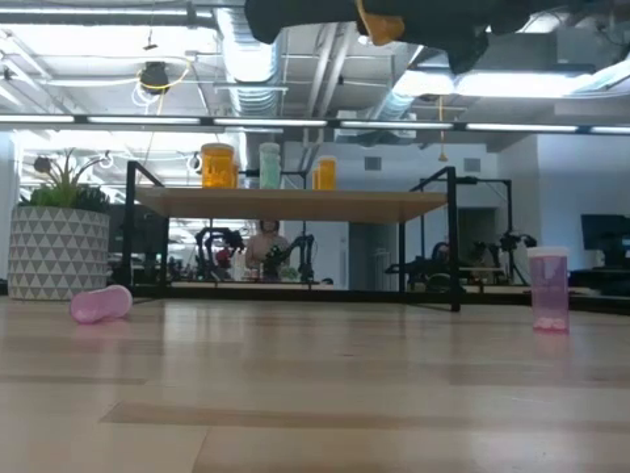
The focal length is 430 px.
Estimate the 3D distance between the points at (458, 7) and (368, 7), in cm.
5.3
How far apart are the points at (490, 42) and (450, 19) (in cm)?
5.1
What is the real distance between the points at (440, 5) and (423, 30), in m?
0.043
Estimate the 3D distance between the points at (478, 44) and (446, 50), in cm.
3.8
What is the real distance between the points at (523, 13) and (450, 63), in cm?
9.0
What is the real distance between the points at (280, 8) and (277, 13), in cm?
0.5
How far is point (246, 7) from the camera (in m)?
0.366
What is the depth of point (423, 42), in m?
0.306
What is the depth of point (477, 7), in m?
0.252
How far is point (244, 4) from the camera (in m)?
0.367
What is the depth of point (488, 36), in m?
0.326
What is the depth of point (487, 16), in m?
0.293
